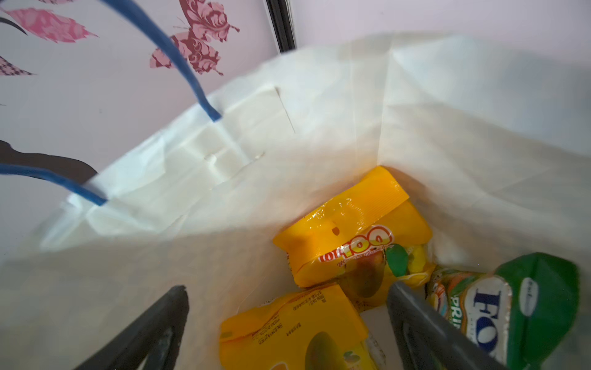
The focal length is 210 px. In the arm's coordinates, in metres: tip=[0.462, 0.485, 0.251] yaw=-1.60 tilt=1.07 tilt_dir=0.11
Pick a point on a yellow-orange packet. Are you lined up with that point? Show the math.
Yellow-orange packet: at (358, 242)
Spot straight below the gripper: (316, 308)
Error right in the image ~ 0.045 m
Error up in the image ~ 0.044 m
Image right, in the arm's axes = (cos(yaw), sin(yaw)) = (cos(-1.60), sin(-1.60)) = (-0.029, -1.000)
Image up, in the arm's axes = (-sin(yaw), cos(yaw)) = (1.000, -0.029)
Move = error right * image right + error up * image up = 0.045 * (-0.029, -1.000) + 0.044 * (1.000, -0.029) = (0.043, -0.046) m
Target = tip + move = (0.462, 0.485) + (0.043, -0.046) = (0.505, 0.439) m
Length of the move = sqrt(0.043**2 + (-0.046)**2) = 0.063 m
Lined up (within 0.02 m)? 0.063 >= 0.02, so no
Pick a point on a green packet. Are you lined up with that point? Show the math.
Green packet: at (512, 309)
Spot straight below the gripper: (316, 308)
Error right in the image ~ 0.133 m
Error up in the image ~ -0.004 m
Image right, in the arm's axes = (cos(yaw), sin(yaw)) = (cos(-1.60), sin(-1.60)) = (-0.029, -1.000)
Image up, in the arm's axes = (-sin(yaw), cos(yaw)) = (1.000, -0.029)
Move = error right * image right + error up * image up = 0.133 * (-0.029, -1.000) + (-0.004) * (1.000, -0.029) = (-0.008, -0.133) m
Target = tip + move = (0.462, 0.485) + (-0.008, -0.133) = (0.454, 0.352) m
Length of the move = sqrt((-0.008)**2 + (-0.133)**2) = 0.133 m
Lined up (within 0.02 m)? 0.133 >= 0.02, so no
